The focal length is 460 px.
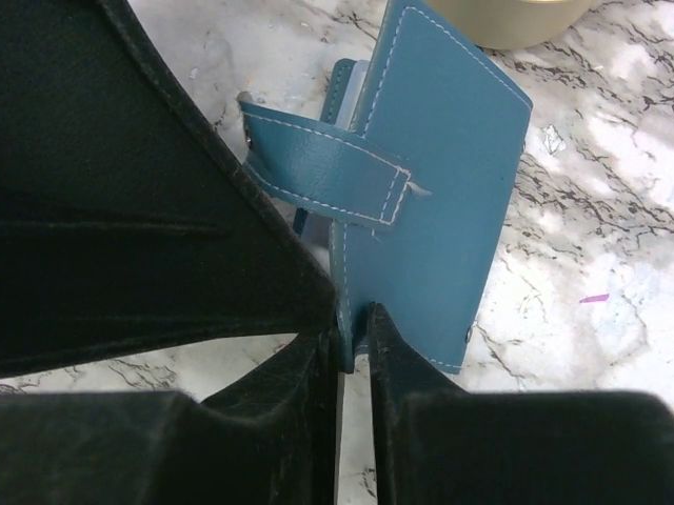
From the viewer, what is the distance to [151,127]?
8.4cm

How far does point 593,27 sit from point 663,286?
0.108 metres

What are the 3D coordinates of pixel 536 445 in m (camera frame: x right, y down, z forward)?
(0.014, 0.013, 0.030)

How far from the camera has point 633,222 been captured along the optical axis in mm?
174

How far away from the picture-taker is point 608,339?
0.569 ft

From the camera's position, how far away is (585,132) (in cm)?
17.5

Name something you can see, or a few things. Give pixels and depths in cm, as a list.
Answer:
- teal card holder (438, 179): 14.0 cm

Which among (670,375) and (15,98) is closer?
(15,98)

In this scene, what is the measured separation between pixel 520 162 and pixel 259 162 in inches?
4.36

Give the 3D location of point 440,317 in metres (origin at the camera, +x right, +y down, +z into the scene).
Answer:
(0.036, 0.022, 0.155)

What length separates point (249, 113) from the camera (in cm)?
11.5

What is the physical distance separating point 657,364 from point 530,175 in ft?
0.302

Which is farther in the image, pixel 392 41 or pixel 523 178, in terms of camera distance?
pixel 523 178

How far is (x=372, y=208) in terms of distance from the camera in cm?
12.5

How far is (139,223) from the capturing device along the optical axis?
0.086 meters

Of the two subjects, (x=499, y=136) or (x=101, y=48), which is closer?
(x=101, y=48)

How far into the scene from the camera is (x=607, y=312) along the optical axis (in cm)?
17.4

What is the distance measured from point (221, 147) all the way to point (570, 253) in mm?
144
